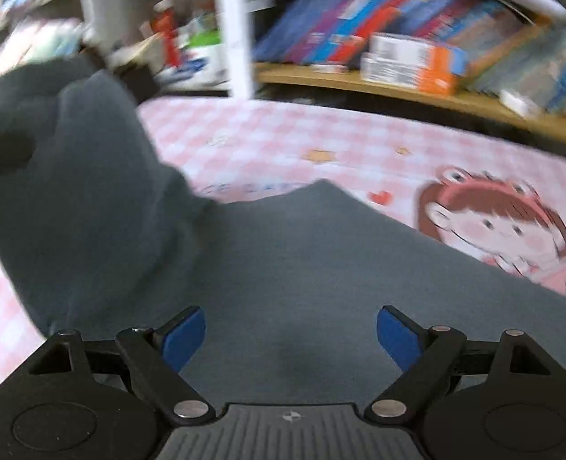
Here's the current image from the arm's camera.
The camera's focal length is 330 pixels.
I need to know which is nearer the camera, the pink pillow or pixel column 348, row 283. can't see any pink pillow
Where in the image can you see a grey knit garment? column 301, row 283
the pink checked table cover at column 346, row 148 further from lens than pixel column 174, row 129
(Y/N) N
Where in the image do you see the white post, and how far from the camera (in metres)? column 233, row 12, 0.448 m
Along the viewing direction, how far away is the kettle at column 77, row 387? no kettle in view
